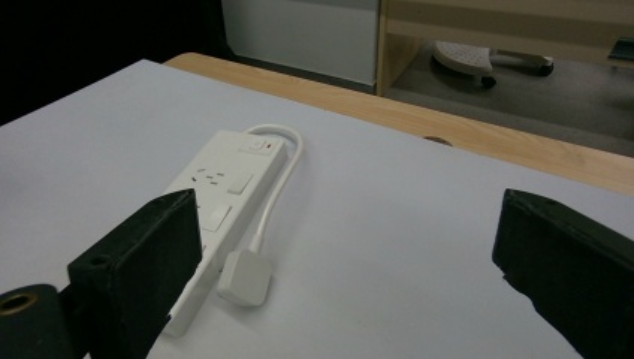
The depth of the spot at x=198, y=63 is 63.6 cm.
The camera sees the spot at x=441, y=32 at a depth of 129.4 cm.
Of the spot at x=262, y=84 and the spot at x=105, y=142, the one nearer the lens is the spot at x=105, y=142.
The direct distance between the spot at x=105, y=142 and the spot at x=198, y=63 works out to 28.0 cm.
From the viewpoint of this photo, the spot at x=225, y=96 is 48.9 cm away.
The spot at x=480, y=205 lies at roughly 30.7 cm from the camera.
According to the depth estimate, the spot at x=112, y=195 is 35.1 cm from the camera.
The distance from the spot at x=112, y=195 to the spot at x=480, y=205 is 37.9 cm.
